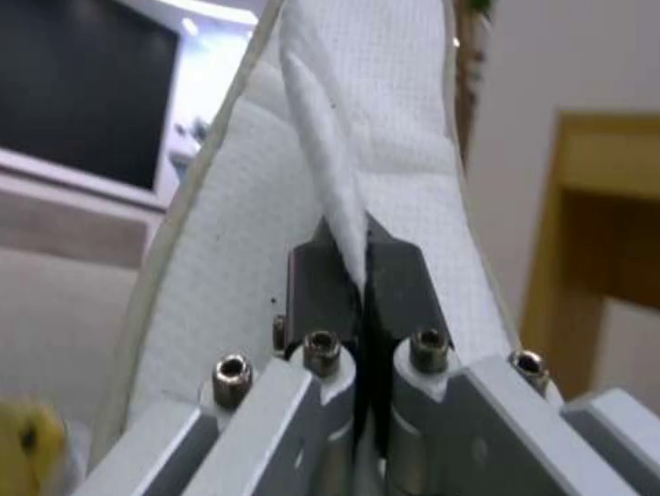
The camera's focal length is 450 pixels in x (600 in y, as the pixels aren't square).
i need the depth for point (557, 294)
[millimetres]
743 mm
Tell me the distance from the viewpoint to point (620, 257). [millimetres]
927 mm
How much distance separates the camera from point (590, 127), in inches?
29.8 in
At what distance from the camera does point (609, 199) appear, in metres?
0.843 m
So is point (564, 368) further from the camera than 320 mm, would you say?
yes
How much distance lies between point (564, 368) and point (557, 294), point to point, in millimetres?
122 mm
